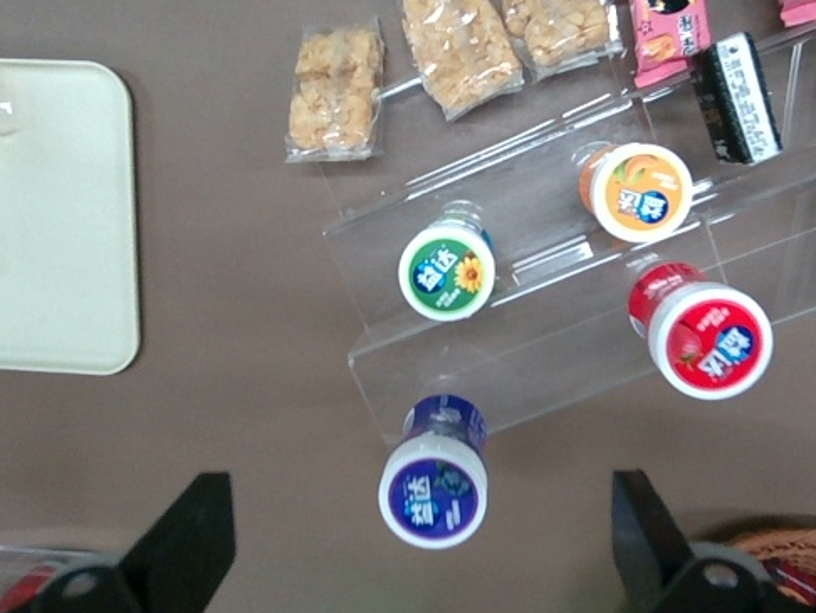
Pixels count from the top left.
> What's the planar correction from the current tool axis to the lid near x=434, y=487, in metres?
left by 0.009 metres; down by 0.083 metres
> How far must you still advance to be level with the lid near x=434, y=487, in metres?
0.157 metres
